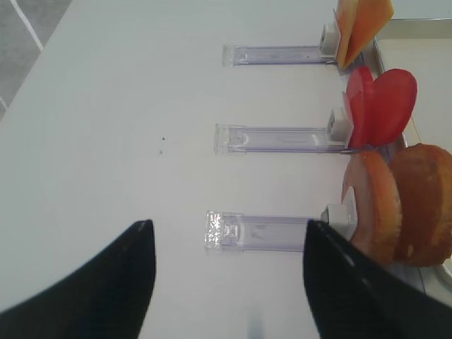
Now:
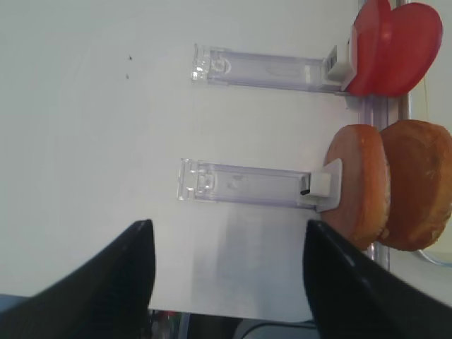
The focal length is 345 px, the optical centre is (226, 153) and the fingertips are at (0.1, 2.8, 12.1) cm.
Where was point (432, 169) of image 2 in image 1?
[433, 174]
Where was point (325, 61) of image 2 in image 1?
[327, 127]
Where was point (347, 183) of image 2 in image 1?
[360, 207]
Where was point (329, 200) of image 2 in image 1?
[348, 228]
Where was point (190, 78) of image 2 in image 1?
[213, 149]
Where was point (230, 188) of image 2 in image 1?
[255, 237]
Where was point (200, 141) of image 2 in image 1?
[224, 197]
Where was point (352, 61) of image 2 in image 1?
[348, 116]
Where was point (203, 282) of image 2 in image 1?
[231, 330]
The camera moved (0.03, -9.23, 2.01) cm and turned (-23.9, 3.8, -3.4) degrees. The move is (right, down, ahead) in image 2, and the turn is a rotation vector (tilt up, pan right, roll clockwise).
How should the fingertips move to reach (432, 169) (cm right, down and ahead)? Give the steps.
Match in image 1: (433, 174)
Lens distortion: small
With the camera's turn undone = (433, 174) rotated by (23.9, -3.8, 3.4) degrees = (416, 39)
Disparity in y = 39 - 169 = -130 px
Pixels from centre = 39 - 153 = -114 px
Depth = (focal length × move down - pixels from centre × move ahead) / disparity = (345 × (-9.23) - (-114) × 2.01) / (-130) = (-3184.35 - (-229.14)) / (-130) = -2955.21 / (-130) = 22.7 cm
Right of the camera ≈ 13.4 cm
Down from the camera ≈ 1.0 cm
From the fingertips = (right, down, depth) - fingertips = (13.4, 1.0, 22.7) - (0.1, 2.8, 12.1) = (13.3, -1.8, 10.6) cm
Between the fingers? no
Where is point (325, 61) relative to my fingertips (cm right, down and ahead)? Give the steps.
Match in image 1: (327, 127)
Lens distortion: small
With the camera's turn undone = (327, 127) rotated by (23.9, -3.8, 3.4) degrees = (319, -23)
Disparity in y = -23 - 61 = -84 px
Pixels from centre = -23 - 153 = -176 px
Depth = (focal length × move down - pixels from centre × move ahead) / disparity = (345 × (-9.23) - (-176) × 2.01) / (-84) = (-3184.35 - (-353.76)) / (-84) = -2830.59 / (-84) = 33.7 cm
Right of the camera = (x - centre x) × depth / focal length = (325 - 226) × 33.7 / 345 = 9.7 cm
Down from the camera = (y - centre y) × depth / focal length = (61 - 153) × 33.7 / 345 = -9.0 cm
From the fingertips = (right, down, depth) - fingertips = (9.7, -9.0, 33.7) - (0.1, 2.8, 12.1) = (9.6, -11.8, 21.6) cm
Between the fingers? no
